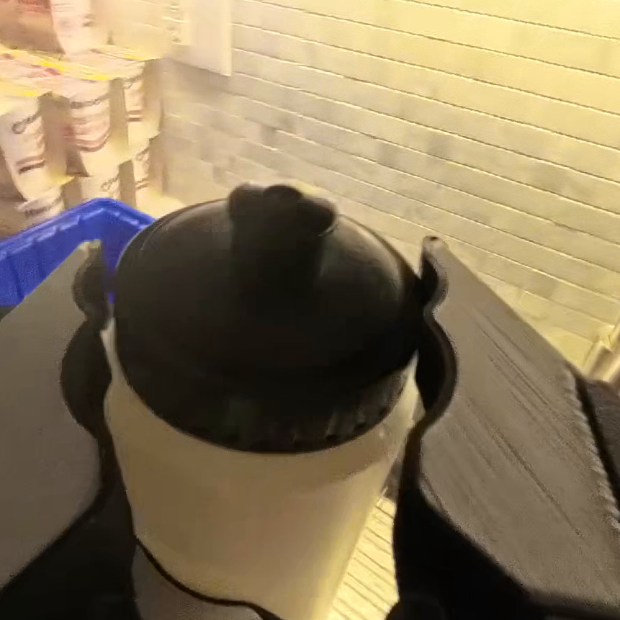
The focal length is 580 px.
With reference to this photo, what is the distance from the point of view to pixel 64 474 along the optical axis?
73 mm

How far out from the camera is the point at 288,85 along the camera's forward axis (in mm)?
677

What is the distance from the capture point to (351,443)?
112 mm

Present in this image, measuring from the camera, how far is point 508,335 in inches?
4.06

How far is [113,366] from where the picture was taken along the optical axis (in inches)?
4.61

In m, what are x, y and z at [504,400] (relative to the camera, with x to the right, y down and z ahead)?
(0.028, 0.014, 0.089)

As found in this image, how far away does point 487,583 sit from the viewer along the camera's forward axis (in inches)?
2.61

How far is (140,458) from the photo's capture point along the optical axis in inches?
4.71

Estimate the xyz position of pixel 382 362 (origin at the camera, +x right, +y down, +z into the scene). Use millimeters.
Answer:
(13, 10, 109)

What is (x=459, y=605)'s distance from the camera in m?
0.07

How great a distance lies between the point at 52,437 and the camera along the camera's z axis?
78 mm

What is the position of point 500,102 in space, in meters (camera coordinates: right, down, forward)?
(0.176, -0.195, 0.557)
